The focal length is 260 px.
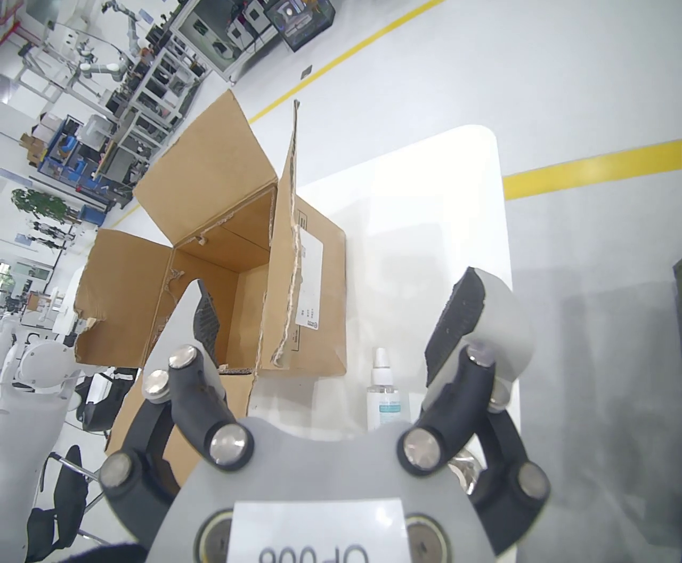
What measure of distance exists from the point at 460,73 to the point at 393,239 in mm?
1289

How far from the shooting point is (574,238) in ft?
2.34

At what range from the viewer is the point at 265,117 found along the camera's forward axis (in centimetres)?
226.2

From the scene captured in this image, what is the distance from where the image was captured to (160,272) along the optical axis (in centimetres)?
46.7

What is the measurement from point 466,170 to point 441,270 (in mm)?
145

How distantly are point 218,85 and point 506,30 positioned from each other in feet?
12.12

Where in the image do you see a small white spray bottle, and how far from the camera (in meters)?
(382, 395), 0.294 meters

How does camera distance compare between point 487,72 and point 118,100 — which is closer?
point 487,72

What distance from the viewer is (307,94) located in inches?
76.68

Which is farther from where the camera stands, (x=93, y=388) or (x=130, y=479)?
(x=93, y=388)

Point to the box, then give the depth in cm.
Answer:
(225, 257), 52.6 cm

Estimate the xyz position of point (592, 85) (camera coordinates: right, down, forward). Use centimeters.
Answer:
(92.6, -66.8, 78.1)

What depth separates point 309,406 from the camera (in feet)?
1.28

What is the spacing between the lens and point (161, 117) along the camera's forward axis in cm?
391.2

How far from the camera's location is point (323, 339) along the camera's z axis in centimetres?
34.0

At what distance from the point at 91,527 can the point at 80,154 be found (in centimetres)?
546.4

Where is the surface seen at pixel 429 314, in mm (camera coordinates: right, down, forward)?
(124, 51, 321)

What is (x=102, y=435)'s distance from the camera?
7.099 feet

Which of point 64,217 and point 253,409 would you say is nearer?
point 253,409
